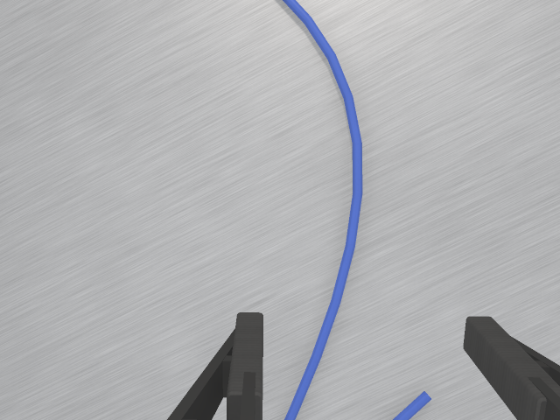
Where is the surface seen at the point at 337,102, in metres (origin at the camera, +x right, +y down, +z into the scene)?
(0.023, -0.043, 0.212)

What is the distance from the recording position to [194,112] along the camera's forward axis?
0.217 m

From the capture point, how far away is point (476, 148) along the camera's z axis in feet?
0.679

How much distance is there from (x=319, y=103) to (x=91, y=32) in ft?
0.337

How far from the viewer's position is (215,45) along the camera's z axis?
21.8 cm

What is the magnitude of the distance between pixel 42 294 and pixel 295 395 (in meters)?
0.112

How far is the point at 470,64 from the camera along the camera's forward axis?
0.209 metres

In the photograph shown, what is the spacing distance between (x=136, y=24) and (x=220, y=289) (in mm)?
117

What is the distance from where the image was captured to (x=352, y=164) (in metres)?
0.210

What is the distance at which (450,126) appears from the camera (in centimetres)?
20.8

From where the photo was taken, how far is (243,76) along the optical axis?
21.6 cm

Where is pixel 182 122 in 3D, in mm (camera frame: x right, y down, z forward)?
(-40, -36, 217)

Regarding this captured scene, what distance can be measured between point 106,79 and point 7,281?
3.75 inches

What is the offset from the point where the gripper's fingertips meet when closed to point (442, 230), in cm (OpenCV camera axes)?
(3.8, -2.7, 5.2)

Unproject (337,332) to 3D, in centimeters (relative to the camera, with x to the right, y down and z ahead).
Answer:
(2.2, 4.8, 20.7)

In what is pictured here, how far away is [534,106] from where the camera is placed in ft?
0.676

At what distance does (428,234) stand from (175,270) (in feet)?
0.331

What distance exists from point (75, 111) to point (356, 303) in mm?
141

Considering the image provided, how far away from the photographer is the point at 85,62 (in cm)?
22.2
